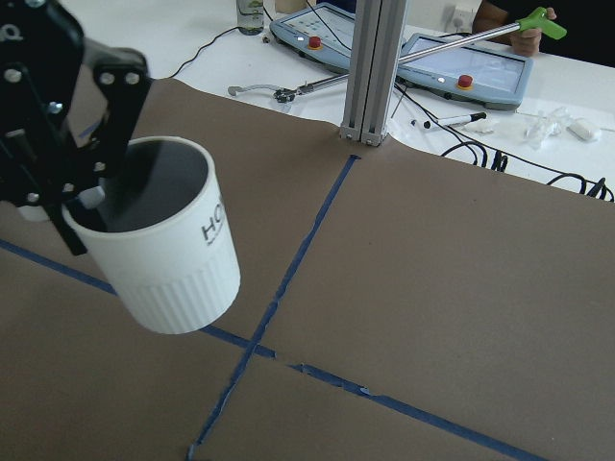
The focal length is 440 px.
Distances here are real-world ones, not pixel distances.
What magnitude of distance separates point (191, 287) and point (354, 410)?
0.222 m

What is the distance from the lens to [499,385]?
1.444 feet

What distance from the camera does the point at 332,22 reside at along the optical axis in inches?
45.58

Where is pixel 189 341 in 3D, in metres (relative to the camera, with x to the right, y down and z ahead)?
(-0.123, 0.116, 0.459)

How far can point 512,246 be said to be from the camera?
56.6 cm

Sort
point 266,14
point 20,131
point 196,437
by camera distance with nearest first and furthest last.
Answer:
point 20,131
point 196,437
point 266,14

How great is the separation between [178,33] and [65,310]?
0.907 m

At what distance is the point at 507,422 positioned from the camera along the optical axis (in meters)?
0.416

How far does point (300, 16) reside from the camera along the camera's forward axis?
1.171 m

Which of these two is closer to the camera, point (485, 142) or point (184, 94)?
point (184, 94)

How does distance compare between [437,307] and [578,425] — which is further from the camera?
[437,307]

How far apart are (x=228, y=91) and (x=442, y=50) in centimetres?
50.7

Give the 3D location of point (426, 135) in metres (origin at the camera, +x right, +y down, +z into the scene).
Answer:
(0.234, -0.185, 0.885)

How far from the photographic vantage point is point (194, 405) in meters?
0.414

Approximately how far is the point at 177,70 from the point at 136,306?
866 millimetres

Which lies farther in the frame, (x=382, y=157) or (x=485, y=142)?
(x=485, y=142)

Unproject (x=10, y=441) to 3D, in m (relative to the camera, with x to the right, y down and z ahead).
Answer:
(-0.262, 0.186, 0.386)

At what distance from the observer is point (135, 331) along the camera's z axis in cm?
46.3

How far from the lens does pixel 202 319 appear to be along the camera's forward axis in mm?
306

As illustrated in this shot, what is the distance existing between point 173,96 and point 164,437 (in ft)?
1.853

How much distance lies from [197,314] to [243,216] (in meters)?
0.290

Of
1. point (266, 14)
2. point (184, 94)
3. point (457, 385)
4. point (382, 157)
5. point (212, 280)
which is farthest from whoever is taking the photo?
point (266, 14)

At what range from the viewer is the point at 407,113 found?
93.7cm
